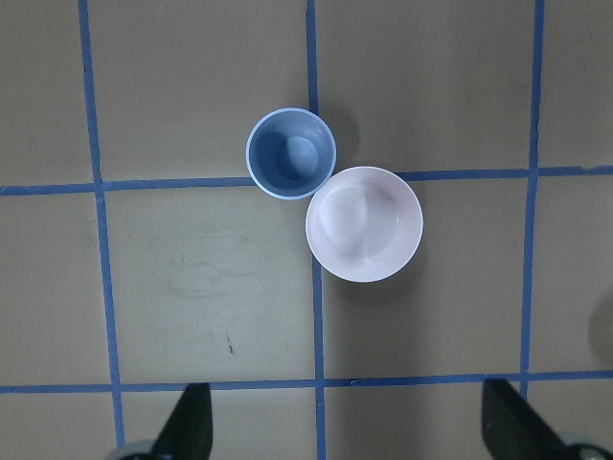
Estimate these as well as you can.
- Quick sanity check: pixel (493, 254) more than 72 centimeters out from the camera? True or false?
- False.
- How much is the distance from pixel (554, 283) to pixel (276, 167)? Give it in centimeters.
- 34.1 centimeters.
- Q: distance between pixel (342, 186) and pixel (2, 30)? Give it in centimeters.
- 39.9 centimeters.
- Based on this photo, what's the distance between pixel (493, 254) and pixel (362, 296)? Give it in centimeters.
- 15.5 centimeters.
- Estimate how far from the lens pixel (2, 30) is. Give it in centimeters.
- 47.0 centimeters.
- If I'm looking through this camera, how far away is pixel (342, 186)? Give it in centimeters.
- 48.3 centimeters.
